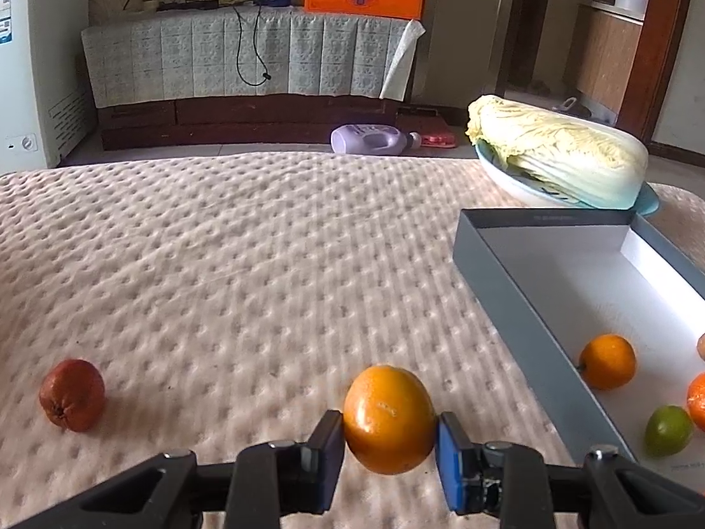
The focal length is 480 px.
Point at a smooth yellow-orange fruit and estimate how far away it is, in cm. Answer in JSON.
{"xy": [389, 427], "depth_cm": 13.6}
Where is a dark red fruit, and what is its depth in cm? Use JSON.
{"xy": [72, 394], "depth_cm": 18.2}
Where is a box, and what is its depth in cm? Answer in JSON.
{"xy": [526, 321], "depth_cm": 24.8}
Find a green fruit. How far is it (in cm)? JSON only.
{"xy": [667, 430], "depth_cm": 20.8}
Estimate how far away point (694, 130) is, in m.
2.250
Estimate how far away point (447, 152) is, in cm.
176.5
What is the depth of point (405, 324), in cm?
28.3
